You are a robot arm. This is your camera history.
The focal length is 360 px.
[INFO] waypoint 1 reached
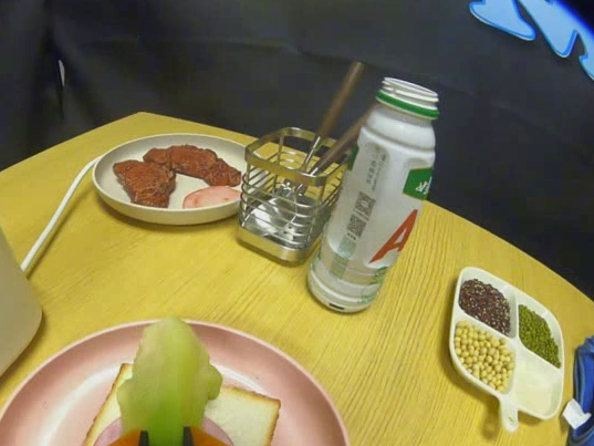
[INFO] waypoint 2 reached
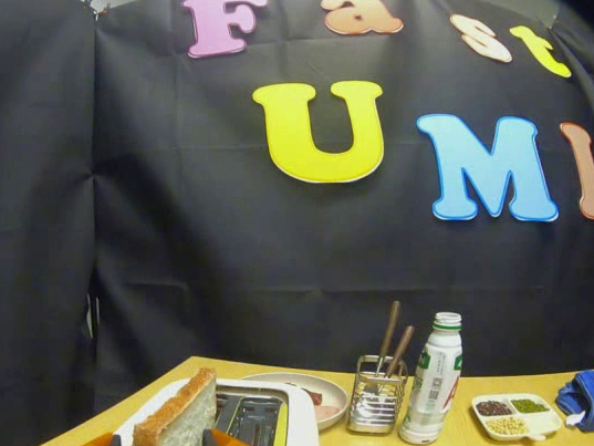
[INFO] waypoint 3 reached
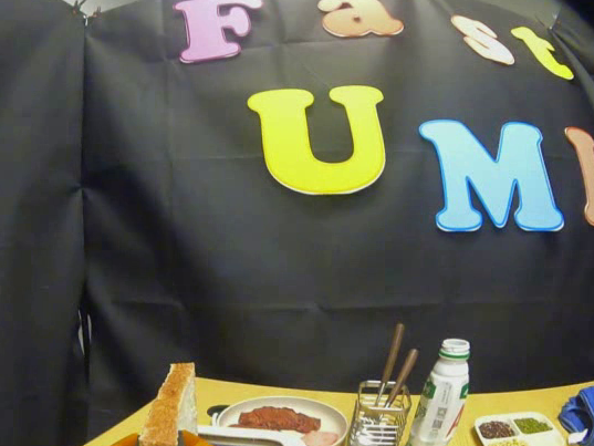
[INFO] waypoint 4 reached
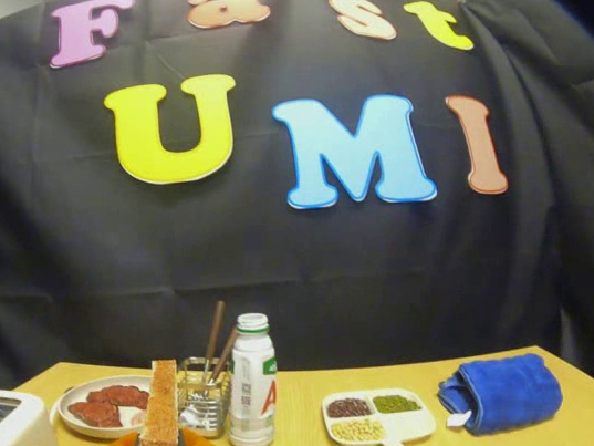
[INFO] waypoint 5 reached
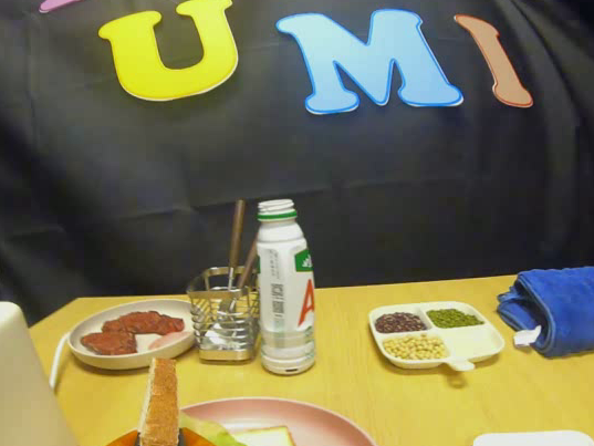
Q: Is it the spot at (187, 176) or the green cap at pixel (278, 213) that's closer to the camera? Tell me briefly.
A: the green cap at pixel (278, 213)
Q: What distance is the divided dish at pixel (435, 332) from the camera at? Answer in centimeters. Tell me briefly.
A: Looks like 42.1 cm.
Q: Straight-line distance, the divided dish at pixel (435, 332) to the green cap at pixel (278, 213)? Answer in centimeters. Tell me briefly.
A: Around 26.1 cm, point to point.
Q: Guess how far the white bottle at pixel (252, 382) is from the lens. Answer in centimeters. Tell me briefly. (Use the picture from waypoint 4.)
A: Looks like 39.3 cm.
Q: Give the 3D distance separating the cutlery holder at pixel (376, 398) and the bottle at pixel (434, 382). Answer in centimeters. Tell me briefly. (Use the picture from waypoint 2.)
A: Estimated: 9.8 cm.
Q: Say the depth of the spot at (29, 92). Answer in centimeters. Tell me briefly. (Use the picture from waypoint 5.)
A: 68.9 cm or so.
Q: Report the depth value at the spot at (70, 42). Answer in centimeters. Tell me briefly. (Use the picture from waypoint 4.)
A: 81.3 cm or so.
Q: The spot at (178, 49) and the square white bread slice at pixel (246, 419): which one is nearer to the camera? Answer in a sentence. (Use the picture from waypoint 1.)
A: That's the square white bread slice at pixel (246, 419).
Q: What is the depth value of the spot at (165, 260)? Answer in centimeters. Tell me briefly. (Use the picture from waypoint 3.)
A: Close to 83.1 cm.
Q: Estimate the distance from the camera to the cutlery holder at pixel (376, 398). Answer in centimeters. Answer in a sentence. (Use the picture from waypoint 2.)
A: I'd estimate 46.3 cm.
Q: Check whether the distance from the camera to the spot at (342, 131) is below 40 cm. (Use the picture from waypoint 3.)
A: No.
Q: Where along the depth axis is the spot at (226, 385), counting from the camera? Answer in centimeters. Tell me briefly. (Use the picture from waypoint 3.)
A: Roughly 66.6 cm from the viewpoint.
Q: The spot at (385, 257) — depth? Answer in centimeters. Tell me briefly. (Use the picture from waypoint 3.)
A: 79.8 cm or so.
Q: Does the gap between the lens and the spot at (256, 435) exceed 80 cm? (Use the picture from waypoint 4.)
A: No.
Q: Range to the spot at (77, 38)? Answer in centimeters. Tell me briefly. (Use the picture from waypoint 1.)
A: Looks like 63.7 cm.
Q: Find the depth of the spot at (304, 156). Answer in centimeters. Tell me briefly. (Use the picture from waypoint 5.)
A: 74.6 cm or so.
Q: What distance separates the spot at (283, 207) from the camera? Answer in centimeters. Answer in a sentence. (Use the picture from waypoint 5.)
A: The spot at (283, 207) sits about 36.5 cm away.
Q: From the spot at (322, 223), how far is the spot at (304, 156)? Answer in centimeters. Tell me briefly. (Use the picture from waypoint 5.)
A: Straight line: 15.9 cm.
